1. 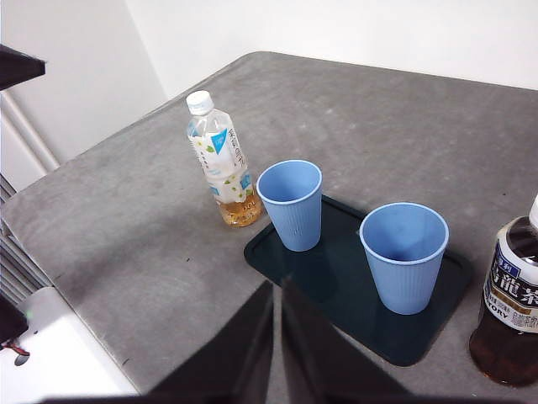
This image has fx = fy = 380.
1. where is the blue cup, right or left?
right
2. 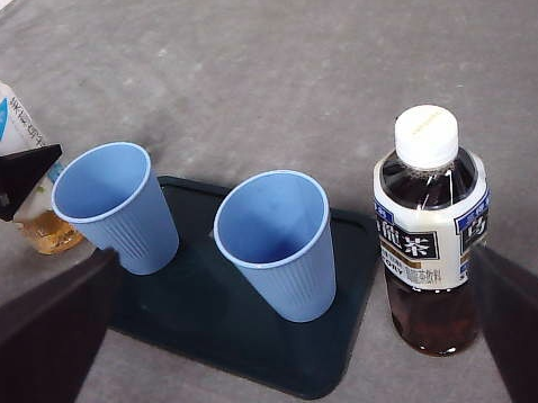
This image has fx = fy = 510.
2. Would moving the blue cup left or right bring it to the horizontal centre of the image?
right
